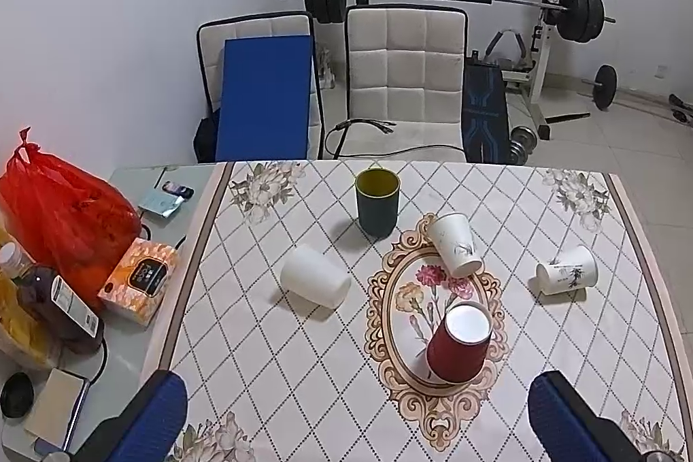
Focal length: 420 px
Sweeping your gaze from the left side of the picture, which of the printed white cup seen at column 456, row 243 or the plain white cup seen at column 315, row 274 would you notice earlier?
the plain white cup
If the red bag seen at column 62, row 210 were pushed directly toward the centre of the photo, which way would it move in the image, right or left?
right
